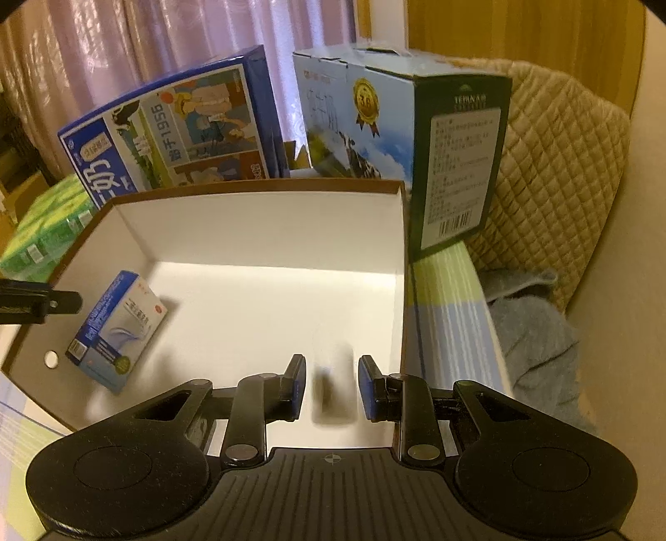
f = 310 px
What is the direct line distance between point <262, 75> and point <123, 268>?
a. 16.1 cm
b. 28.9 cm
b
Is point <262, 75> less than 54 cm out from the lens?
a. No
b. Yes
b
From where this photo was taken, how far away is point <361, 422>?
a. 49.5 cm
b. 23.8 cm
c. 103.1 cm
b
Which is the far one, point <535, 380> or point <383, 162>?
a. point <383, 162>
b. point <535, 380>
b
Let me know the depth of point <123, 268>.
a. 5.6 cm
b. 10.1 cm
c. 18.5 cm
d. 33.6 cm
d
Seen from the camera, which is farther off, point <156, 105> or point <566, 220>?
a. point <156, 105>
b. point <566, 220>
b
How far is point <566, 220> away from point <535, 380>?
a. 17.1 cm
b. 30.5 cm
b
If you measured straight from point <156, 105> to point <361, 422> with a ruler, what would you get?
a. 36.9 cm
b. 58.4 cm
a
